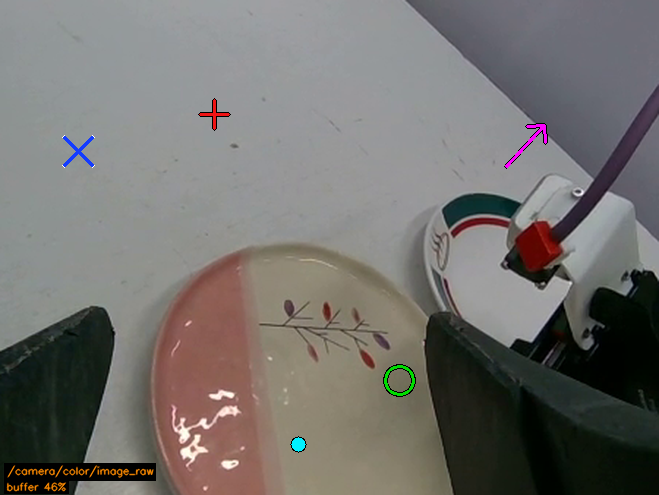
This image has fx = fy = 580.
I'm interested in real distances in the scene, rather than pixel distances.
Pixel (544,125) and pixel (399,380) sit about 50.0 cm from each other.
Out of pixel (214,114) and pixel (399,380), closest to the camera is pixel (399,380).
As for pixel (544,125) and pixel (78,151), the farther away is pixel (544,125).
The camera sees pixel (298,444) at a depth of 32.5 cm.
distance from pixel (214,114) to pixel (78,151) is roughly 12.4 cm
